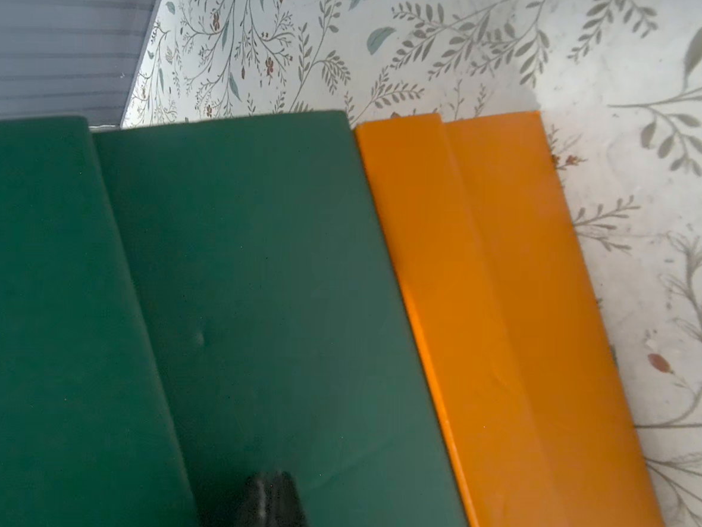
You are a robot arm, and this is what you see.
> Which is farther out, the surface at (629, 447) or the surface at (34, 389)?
surface at (629, 447)
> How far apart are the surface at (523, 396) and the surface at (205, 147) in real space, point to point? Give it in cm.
13.5
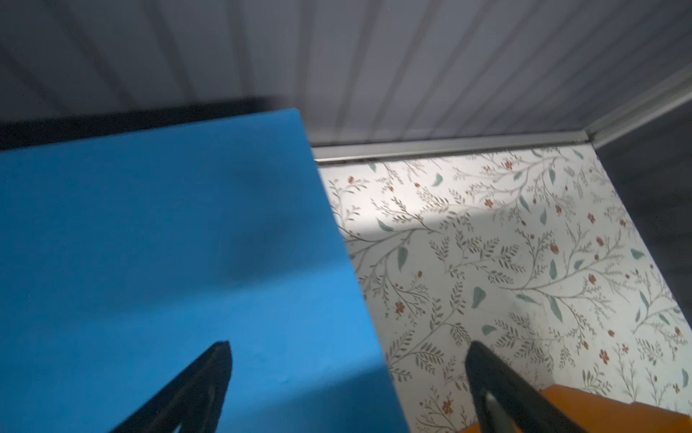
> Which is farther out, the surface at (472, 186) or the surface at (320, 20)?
surface at (472, 186)
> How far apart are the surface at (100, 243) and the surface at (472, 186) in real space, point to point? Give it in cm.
44.3
